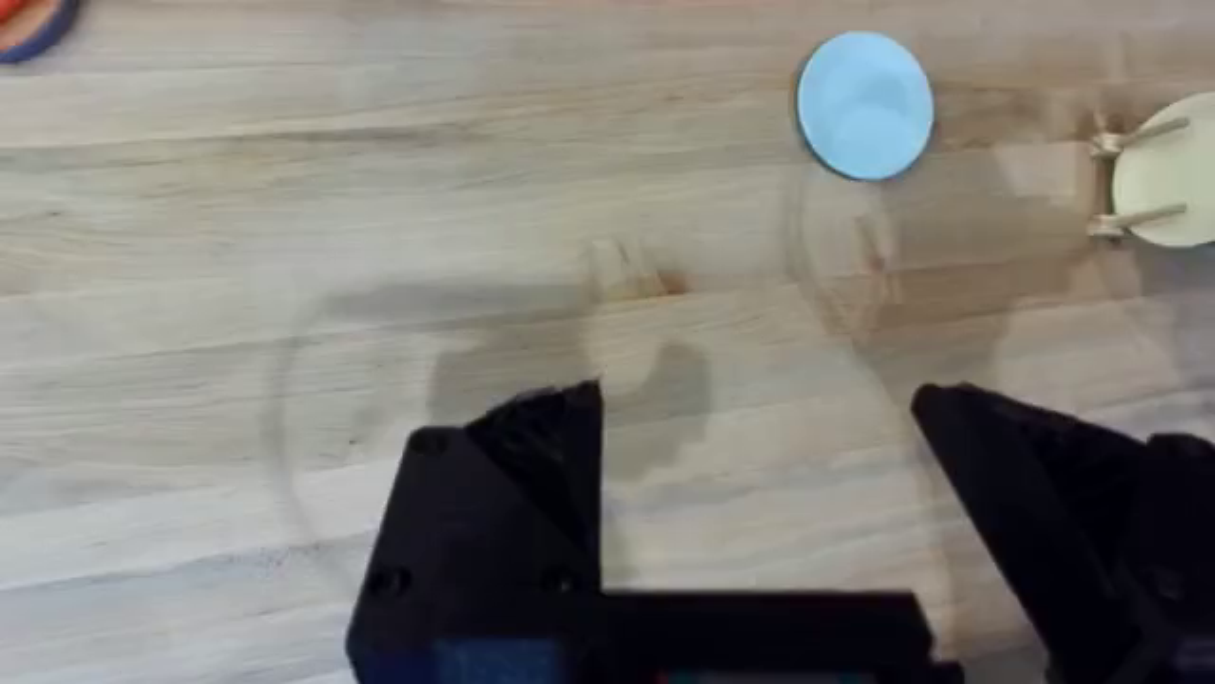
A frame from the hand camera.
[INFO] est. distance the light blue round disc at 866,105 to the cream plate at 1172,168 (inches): 9.5
